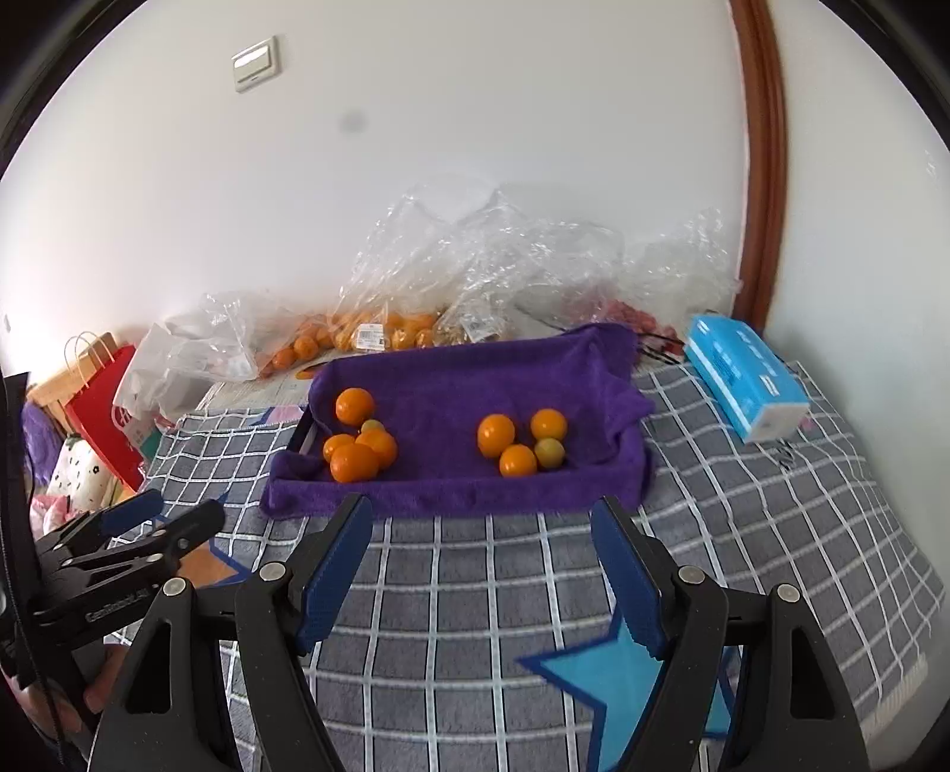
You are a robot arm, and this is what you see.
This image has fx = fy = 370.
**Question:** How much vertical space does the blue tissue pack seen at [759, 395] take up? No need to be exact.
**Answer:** roughly 84 mm

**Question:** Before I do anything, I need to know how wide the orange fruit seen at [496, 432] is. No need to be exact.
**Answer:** roughly 33 mm

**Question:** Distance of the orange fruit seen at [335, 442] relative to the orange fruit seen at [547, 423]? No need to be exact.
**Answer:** roughly 201 mm

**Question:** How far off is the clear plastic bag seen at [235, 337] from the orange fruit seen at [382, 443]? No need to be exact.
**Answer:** roughly 268 mm

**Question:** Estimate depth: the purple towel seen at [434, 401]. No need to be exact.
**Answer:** roughly 407 mm

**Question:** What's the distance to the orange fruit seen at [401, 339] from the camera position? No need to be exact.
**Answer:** roughly 478 mm

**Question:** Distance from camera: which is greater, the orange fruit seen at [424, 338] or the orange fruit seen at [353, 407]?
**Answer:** the orange fruit seen at [424, 338]

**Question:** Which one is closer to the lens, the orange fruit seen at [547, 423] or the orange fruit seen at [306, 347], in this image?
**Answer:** the orange fruit seen at [547, 423]

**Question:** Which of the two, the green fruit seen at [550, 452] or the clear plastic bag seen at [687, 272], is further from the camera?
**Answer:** the clear plastic bag

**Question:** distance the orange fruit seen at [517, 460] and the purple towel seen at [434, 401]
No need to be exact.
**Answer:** roughly 144 mm

